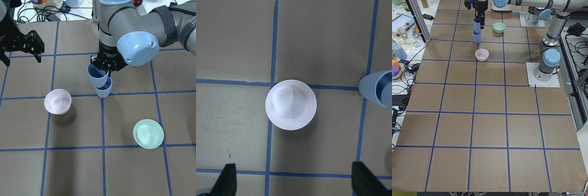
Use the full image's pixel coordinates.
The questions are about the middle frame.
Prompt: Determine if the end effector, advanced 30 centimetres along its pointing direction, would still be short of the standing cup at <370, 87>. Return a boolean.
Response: false

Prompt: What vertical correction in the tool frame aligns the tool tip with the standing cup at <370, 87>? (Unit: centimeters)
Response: up: 5.4

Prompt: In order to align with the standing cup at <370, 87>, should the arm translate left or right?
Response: right

